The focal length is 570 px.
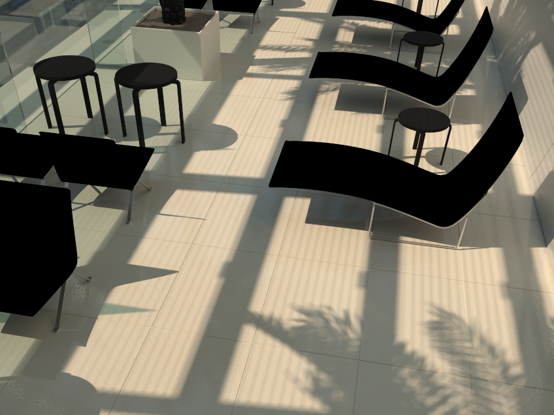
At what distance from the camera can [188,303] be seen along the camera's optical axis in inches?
183

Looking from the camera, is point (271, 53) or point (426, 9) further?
point (426, 9)

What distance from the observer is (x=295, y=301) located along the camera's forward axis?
472 cm

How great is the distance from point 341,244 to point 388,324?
111cm

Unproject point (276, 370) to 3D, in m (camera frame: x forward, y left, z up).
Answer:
(4.06, 0.00, -1.19)

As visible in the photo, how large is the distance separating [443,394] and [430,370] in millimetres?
228

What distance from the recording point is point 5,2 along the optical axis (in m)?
6.76

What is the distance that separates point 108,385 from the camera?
3.88 meters

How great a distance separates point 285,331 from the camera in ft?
14.5

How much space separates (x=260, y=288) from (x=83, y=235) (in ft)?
6.03

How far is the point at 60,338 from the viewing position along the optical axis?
425 centimetres

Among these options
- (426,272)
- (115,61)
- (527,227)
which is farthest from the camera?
(115,61)

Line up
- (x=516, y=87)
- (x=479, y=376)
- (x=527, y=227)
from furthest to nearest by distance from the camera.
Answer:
(x=516, y=87)
(x=527, y=227)
(x=479, y=376)

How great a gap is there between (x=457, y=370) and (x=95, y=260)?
321 cm

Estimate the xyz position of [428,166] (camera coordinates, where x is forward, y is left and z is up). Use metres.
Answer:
(6.72, -1.71, 0.45)

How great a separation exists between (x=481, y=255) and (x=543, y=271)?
55 centimetres

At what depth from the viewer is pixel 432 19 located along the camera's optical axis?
10377mm

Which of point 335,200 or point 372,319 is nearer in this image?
point 372,319

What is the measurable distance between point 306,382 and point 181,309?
1.24 meters

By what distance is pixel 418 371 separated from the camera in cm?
410

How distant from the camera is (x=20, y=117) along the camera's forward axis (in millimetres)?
6304

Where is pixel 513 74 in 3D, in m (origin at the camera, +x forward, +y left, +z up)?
(8.49, -3.26, 1.79)

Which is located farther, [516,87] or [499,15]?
[499,15]
